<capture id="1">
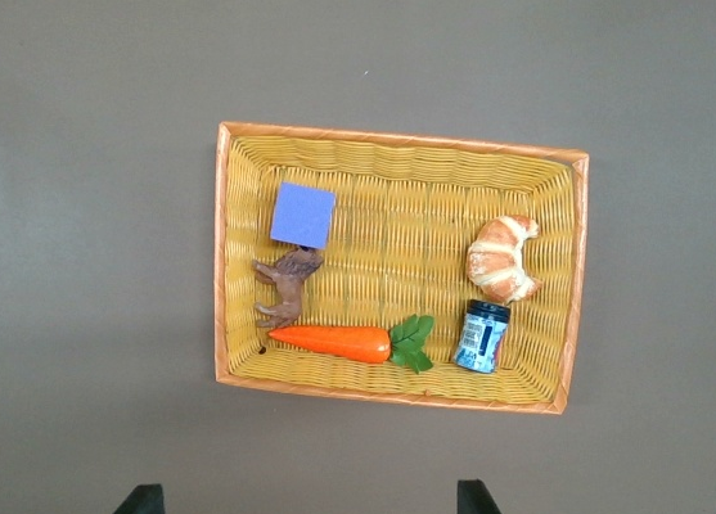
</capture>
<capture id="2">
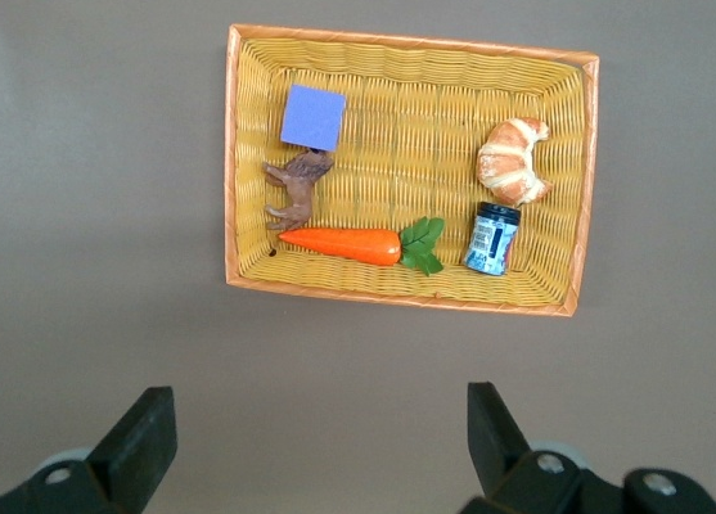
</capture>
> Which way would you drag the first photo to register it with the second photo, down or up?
up
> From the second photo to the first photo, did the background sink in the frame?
yes
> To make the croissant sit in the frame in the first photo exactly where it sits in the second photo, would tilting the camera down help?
yes
